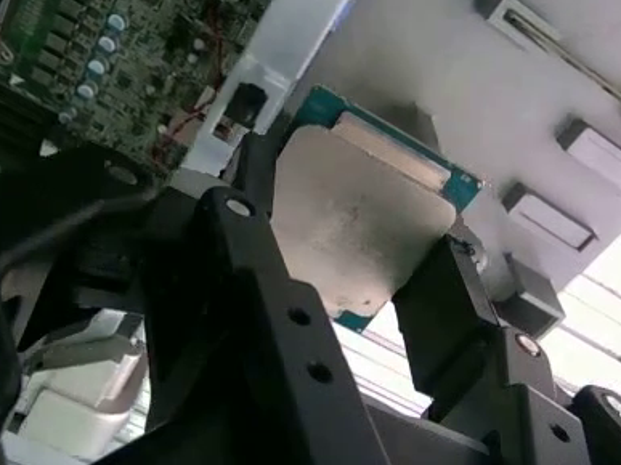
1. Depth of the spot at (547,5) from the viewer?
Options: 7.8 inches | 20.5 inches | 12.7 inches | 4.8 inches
12.7 inches
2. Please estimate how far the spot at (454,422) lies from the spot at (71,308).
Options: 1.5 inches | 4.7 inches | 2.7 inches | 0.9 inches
2.7 inches
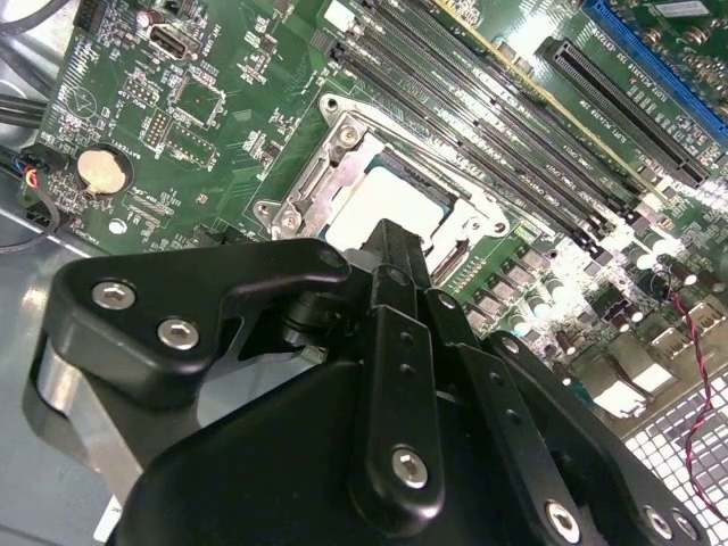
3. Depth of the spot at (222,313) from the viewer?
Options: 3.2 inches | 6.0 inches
3.2 inches
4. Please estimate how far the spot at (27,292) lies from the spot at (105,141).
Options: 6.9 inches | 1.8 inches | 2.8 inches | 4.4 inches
2.8 inches
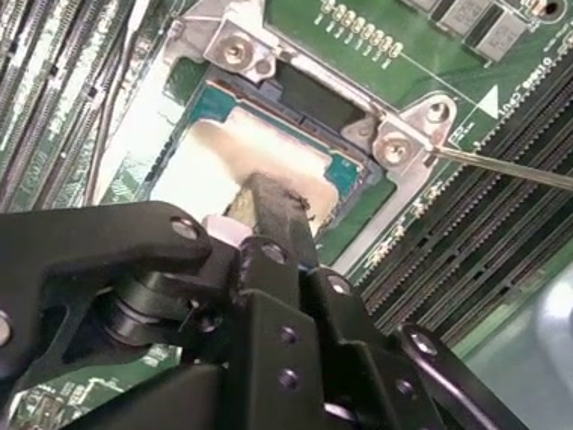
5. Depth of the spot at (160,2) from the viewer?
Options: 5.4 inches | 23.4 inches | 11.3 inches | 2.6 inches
5.4 inches
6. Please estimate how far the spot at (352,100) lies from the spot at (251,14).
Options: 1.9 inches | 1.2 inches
1.2 inches
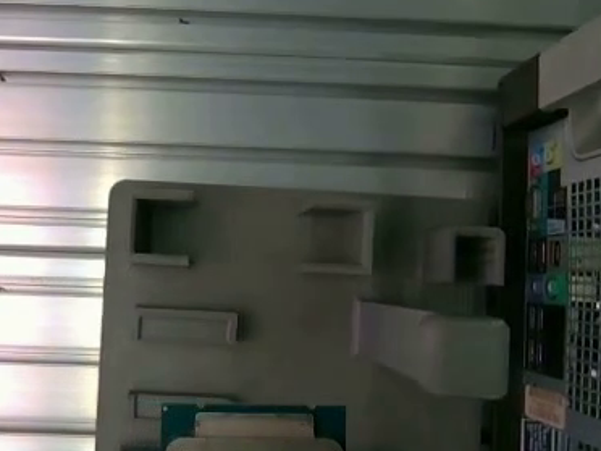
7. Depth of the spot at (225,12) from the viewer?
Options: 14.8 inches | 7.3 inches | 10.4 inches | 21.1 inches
14.8 inches
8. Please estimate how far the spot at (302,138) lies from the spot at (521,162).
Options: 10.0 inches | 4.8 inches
4.8 inches
